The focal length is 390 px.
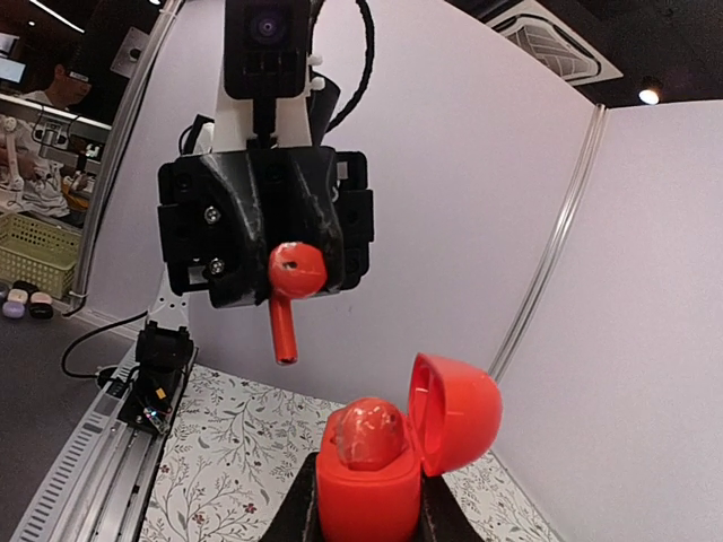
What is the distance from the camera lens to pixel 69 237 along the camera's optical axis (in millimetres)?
809

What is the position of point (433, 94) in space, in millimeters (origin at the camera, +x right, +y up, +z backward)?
(151, 377, -764)

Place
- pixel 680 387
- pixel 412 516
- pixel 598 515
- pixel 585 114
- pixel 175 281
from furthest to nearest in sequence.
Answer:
pixel 585 114 → pixel 598 515 → pixel 680 387 → pixel 175 281 → pixel 412 516

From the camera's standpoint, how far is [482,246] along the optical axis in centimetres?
87.9

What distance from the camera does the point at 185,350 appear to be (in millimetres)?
533

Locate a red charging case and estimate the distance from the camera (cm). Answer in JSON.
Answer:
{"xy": [367, 497], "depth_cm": 5.9}

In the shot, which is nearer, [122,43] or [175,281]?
[175,281]

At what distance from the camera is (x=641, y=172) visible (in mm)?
704

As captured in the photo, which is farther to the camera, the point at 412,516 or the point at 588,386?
the point at 588,386

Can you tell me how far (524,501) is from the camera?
2.154 ft

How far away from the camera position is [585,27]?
1914mm

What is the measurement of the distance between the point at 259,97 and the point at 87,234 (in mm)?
728

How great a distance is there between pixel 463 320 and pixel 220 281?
84.0 cm

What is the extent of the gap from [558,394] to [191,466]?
0.735 m

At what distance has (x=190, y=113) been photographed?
0.665 meters

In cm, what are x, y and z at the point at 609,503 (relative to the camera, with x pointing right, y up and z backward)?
(45.2, -42.9, -51.5)

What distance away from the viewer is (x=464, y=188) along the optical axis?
83.3cm

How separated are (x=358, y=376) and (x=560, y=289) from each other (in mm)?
537
